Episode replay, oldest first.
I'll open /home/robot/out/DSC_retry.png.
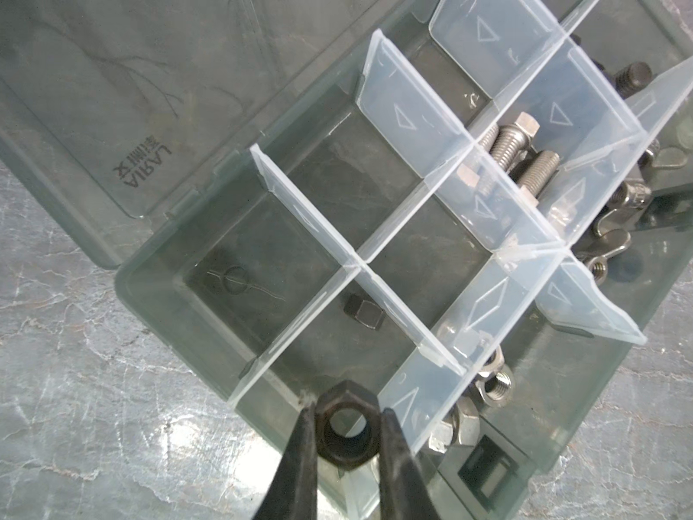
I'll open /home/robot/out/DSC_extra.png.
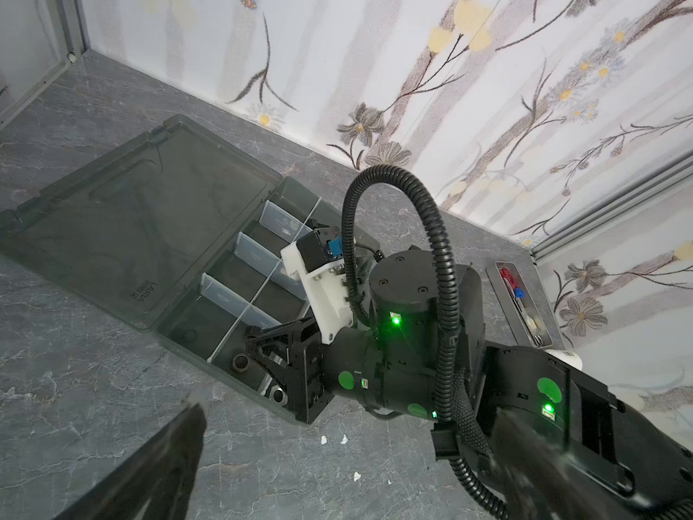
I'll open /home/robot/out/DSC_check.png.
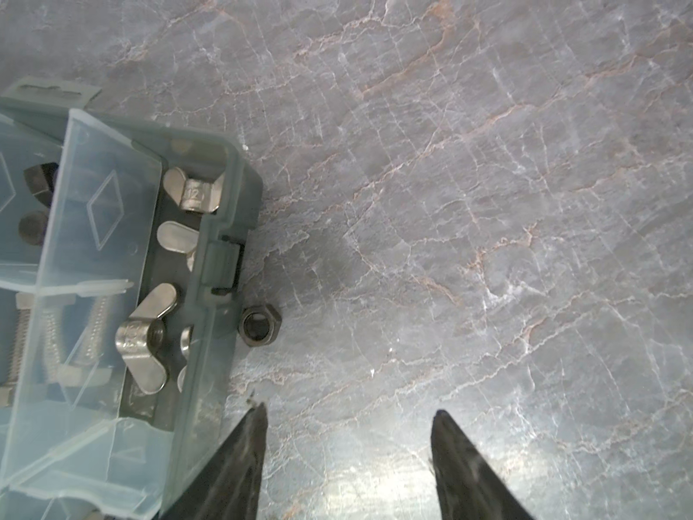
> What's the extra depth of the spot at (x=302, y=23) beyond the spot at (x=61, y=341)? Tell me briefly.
Estimated 49 millimeters.
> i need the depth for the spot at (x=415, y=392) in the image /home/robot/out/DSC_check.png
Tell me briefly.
167 millimeters.
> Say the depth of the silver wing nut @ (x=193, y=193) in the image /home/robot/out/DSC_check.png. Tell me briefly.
About 156 millimeters from the camera.
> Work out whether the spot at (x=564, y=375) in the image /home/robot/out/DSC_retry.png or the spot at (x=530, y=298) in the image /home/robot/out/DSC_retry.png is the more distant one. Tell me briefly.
The spot at (x=564, y=375) in the image /home/robot/out/DSC_retry.png is farther.
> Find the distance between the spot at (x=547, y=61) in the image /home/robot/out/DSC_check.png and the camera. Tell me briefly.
Estimated at 170 millimeters.
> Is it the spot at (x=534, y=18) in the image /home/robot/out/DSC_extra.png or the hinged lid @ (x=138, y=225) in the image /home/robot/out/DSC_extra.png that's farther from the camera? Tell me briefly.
Probably the spot at (x=534, y=18) in the image /home/robot/out/DSC_extra.png.
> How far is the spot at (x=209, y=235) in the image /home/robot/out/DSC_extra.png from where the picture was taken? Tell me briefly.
Its depth is about 422 millimeters.
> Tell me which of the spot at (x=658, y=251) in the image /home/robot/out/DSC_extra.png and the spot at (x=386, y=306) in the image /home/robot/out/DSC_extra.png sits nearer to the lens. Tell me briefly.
The spot at (x=386, y=306) in the image /home/robot/out/DSC_extra.png.
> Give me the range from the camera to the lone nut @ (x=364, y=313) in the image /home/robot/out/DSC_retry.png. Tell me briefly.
The lone nut @ (x=364, y=313) in the image /home/robot/out/DSC_retry.png sits about 155 millimeters away.
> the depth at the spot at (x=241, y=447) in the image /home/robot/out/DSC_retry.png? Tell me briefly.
I'd estimate 163 millimeters.
